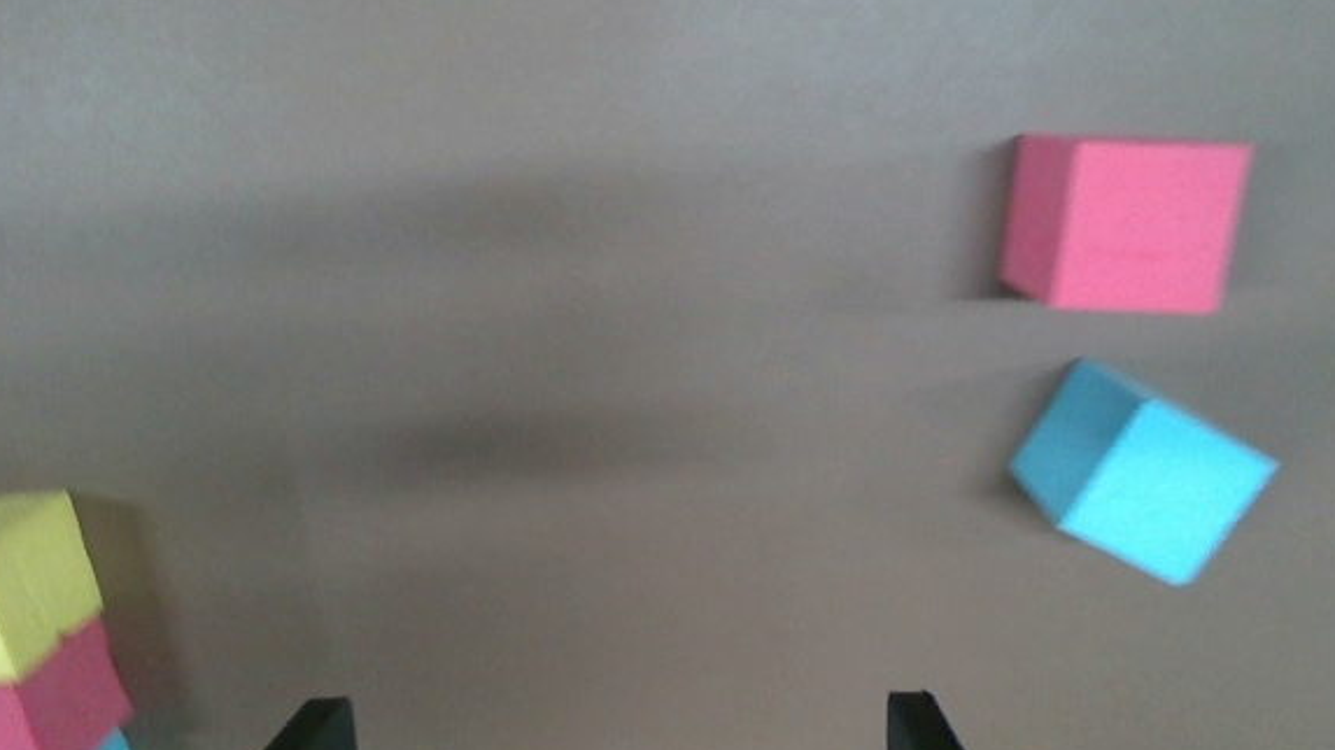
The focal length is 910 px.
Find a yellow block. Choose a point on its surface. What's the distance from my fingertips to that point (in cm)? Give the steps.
Where the fingertips would meet: pixel (623, 704), depth ≈ 16.4 cm
Yellow block: pixel (12, 571), depth ≈ 39.4 cm
Forward = object depth - fingertip depth = 39.4 - 16.4 = 23.0 cm
Right of the fingertips ≈ -28.5 cm
Down from the fingertips ≈ 2.7 cm
Straight-line distance = √(forward² + right² + down²) = √(23.0² + (-28.5)² + 2.7²) = 36.7 cm
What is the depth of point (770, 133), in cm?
36.8
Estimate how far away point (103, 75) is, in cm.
36.9
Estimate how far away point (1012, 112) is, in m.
0.362
